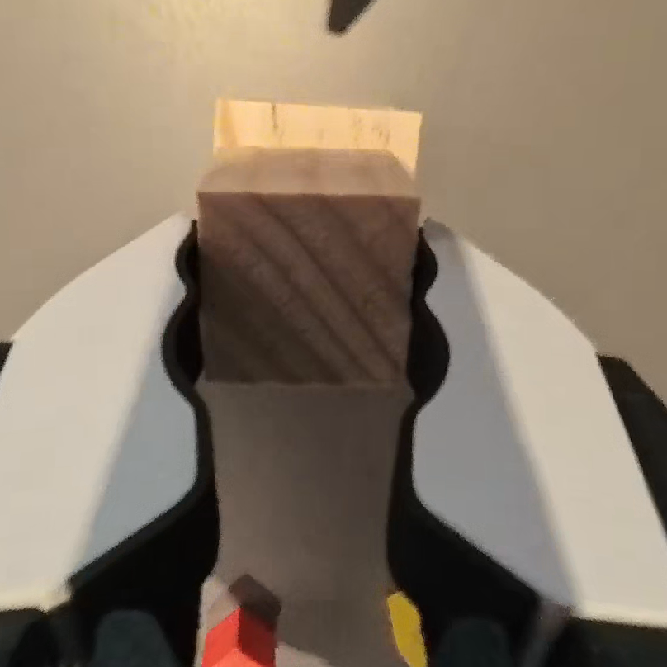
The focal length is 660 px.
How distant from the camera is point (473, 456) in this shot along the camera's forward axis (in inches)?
3.12

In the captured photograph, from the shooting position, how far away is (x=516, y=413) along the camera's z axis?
85 mm

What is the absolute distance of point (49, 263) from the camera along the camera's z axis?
21.6 cm

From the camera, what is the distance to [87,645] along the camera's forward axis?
0.067 metres

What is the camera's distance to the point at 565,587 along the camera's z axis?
0.220 feet

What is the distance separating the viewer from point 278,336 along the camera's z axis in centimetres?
12.3

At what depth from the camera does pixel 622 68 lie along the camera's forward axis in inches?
8.11

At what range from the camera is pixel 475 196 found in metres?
0.218

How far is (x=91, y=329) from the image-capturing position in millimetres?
94

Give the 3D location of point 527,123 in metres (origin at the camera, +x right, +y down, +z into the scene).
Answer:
(0.062, -0.068, 0.210)
